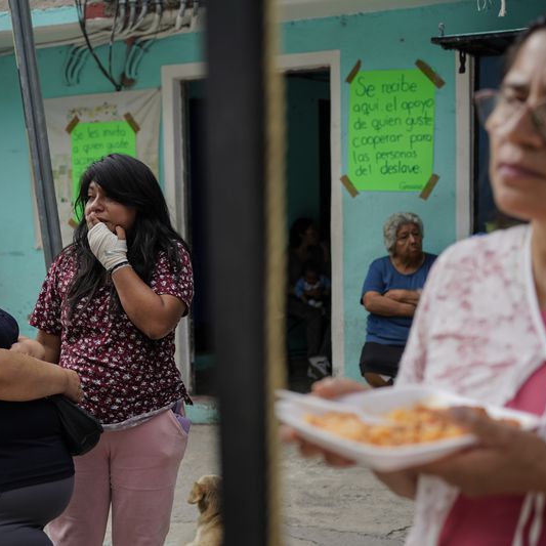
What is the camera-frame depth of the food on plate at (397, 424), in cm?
128.1
